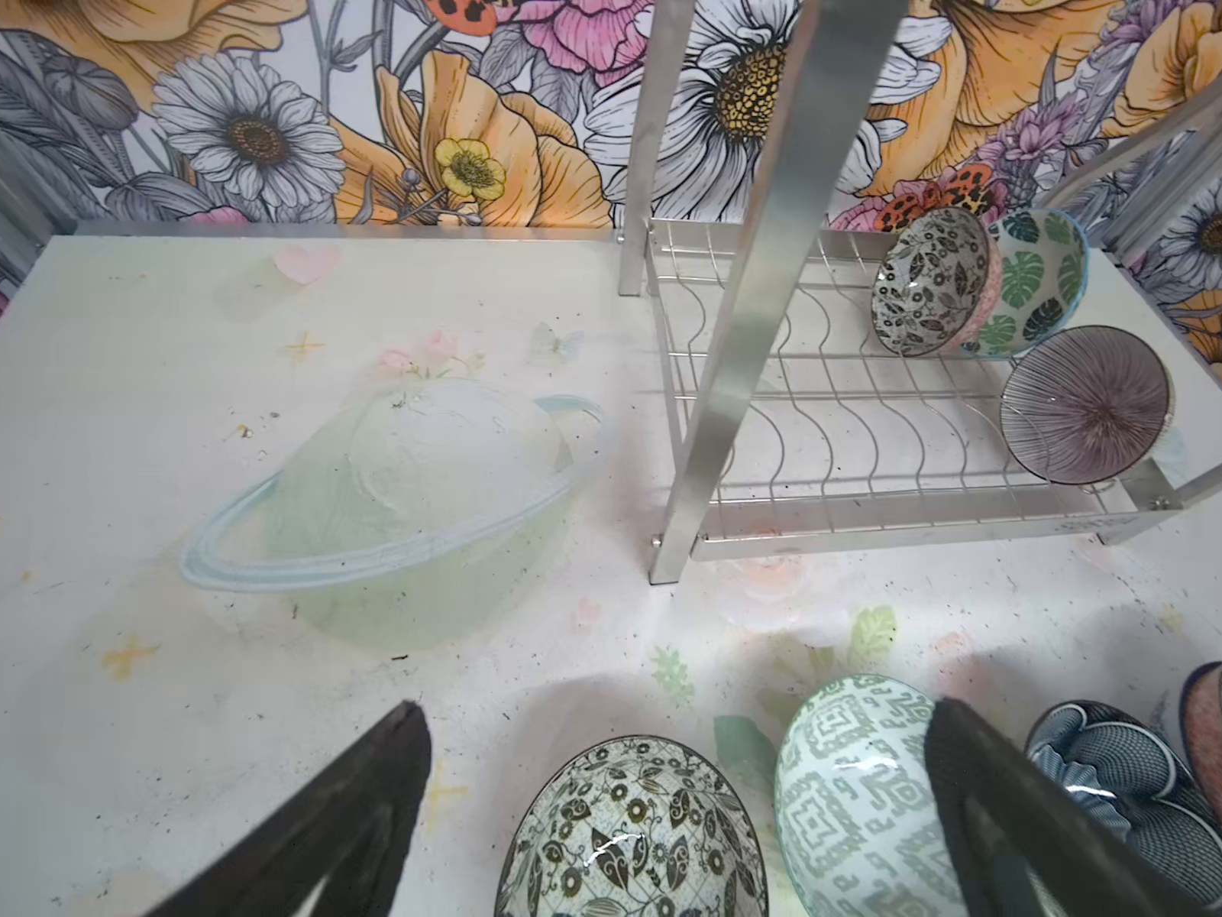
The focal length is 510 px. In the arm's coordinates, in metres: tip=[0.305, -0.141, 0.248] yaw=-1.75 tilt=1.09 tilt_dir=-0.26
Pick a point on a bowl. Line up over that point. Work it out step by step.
Bowl: at (636, 835)
Spot straight below the gripper: (613, 802)
Error right in the image ≈ 0.014 m
Error up in the image ≈ -0.014 m
Image right, in the arm's axes = (cos(yaw), sin(yaw)) = (cos(-1.75), sin(-1.75)) = (-0.178, -0.984)
Image up, in the arm's axes = (-sin(yaw), cos(yaw)) = (0.984, -0.178)
Move = error right · image right + error up · image up = 0.014 · (-0.178, -0.984) + (-0.014) · (0.984, -0.178) = (-0.016, -0.011) m
Target = tip + move = (0.305, -0.141) + (-0.016, -0.011) = (0.289, -0.152) m
Distance to move = √((-0.016)² + (-0.011)²) = 0.019 m
Lined up already (within 0.02 m)? 0.019 < 0.02, so yes
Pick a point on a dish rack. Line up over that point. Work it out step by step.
Dish rack: at (840, 447)
Spot straight below the gripper: (613, 802)
Error right in the image ≈ 0.179 m
Error up in the image ≈ 0.237 m
Image right, in the arm's axes = (cos(yaw), sin(yaw)) = (cos(-1.75), sin(-1.75)) = (-0.178, -0.984)
Image up, in the arm's axes = (-sin(yaw), cos(yaw)) = (0.984, -0.178)
Move = error right · image right + error up · image up = 0.179 · (-0.178, -0.984) + 0.237 · (0.984, -0.178) = (0.201, -0.218) m
Target = tip + move = (0.305, -0.141) + (0.201, -0.218) = (0.506, -0.359) m
Distance to move = √(0.201² + (-0.218)²) = 0.297 m
Lined up already (within 0.02 m)? 0.297 ≥ 0.02, so no
